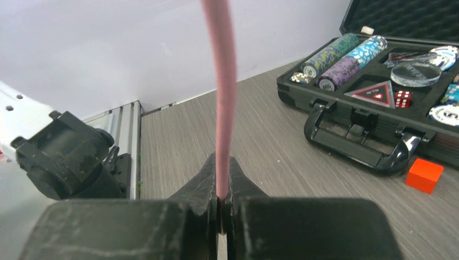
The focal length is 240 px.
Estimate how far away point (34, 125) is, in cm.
25.6
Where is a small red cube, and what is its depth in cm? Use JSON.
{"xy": [402, 97], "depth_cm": 31.2}
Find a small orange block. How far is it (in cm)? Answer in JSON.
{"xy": [424, 173], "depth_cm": 25.5}
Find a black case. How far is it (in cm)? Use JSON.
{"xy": [416, 24], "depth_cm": 41.9}
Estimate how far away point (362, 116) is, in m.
0.310
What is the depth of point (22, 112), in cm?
25.6
